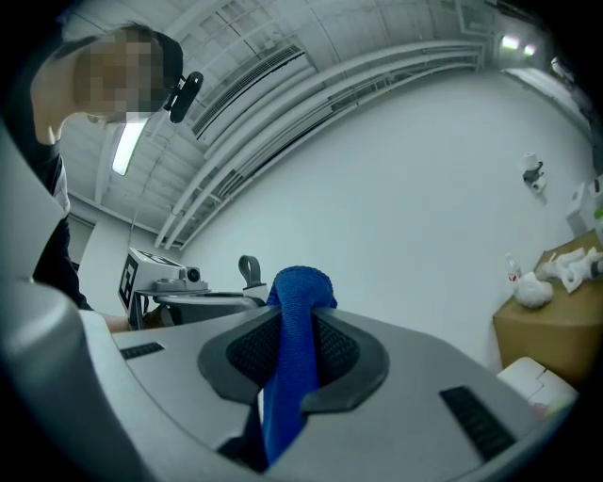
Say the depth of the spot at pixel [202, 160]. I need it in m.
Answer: Estimated at 1.458m.
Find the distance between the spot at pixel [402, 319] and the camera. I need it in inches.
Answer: It's about 21.1in away.
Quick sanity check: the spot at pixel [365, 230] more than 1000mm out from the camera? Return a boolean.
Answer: false
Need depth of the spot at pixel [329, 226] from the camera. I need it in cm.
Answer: Looks like 91.7cm.
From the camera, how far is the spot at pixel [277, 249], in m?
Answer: The camera is 1.073m from the spot at pixel [277, 249].
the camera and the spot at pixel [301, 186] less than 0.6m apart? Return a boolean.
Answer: false
